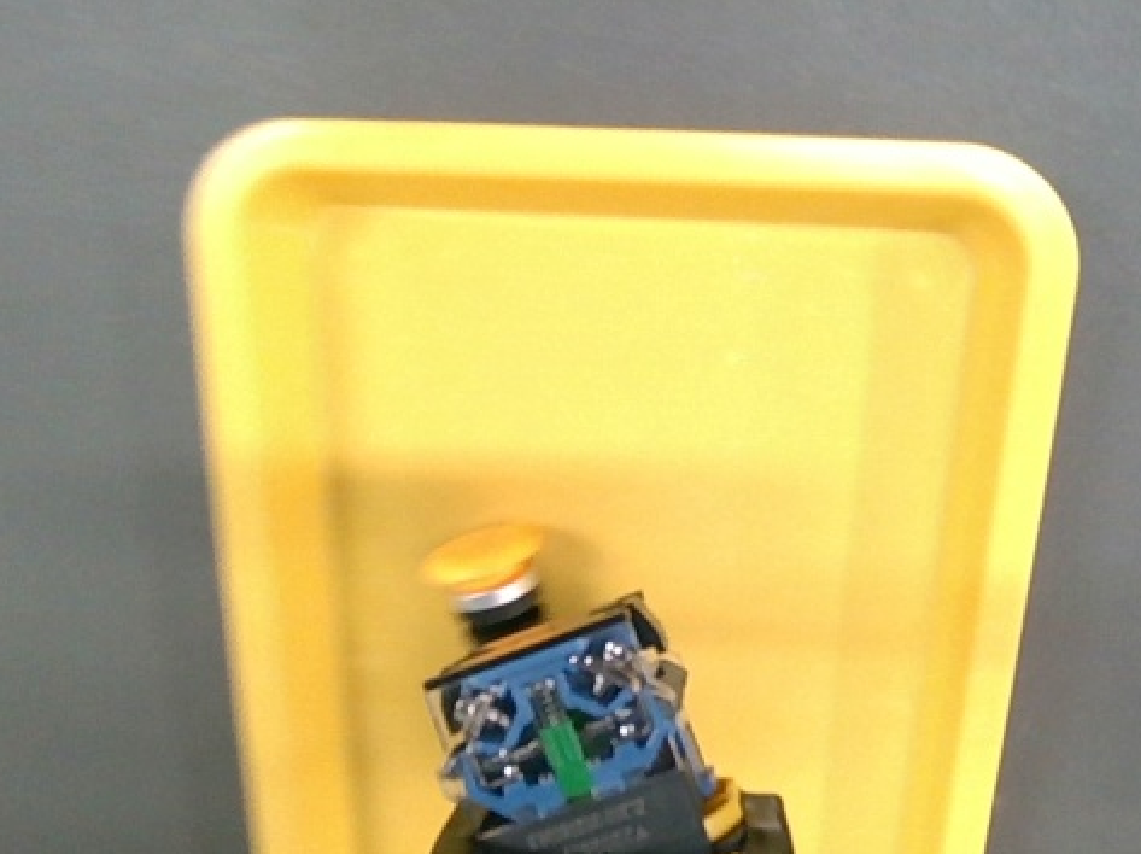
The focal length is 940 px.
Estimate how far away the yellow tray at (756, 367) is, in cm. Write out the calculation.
Real size ≈ 26.6 cm
Opposite edges: (217, 536), (1035, 529)
Size in pixels = √((1035 − 217)² + (536 − 529)²) = 818 px
Distance from the camera = focal length × real size ÷ size in pixels = 940 × 26.6 ÷ 818 = 30.6 cm
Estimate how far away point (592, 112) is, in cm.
29.4
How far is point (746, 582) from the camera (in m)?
0.332
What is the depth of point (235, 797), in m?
0.383
